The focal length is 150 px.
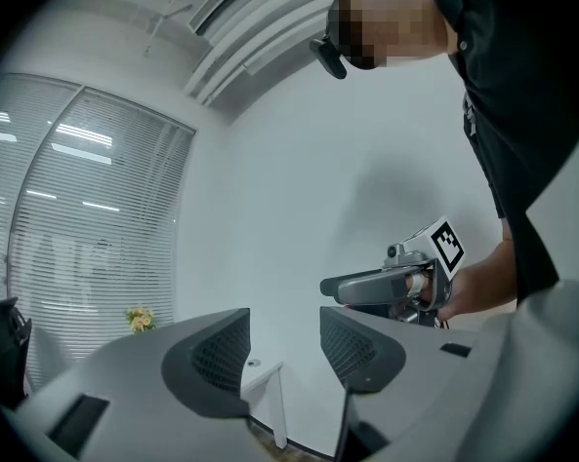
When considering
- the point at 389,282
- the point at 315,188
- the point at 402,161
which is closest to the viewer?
the point at 389,282

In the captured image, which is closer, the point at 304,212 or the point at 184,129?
the point at 304,212

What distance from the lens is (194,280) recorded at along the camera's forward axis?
0.88 metres

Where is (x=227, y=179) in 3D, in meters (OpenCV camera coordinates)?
(-0.493, -0.414, 1.107)

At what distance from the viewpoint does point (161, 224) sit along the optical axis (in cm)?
77.4

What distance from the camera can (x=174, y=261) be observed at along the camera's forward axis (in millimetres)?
801

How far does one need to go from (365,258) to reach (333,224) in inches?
7.08

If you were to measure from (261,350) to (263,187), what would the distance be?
915mm

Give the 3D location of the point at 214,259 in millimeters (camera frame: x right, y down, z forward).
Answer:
(-559, 211, 1016)

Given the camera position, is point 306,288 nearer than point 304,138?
Yes

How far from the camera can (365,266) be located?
1.552ft

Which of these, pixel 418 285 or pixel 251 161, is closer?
pixel 418 285

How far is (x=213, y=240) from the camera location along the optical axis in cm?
103.7

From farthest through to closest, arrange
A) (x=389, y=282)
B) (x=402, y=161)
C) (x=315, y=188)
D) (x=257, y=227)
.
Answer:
(x=257, y=227) → (x=315, y=188) → (x=402, y=161) → (x=389, y=282)

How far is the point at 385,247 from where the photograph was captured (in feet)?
1.46

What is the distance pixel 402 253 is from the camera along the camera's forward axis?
0.17 m

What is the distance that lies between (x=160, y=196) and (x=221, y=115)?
3.429 ft

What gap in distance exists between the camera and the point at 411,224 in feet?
1.33

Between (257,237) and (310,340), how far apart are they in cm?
56.9

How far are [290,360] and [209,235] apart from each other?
954 millimetres

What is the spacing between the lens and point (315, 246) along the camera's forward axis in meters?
0.60

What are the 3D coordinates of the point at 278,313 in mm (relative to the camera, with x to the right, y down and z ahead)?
(-52, 389, 636)

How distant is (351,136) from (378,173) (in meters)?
0.23
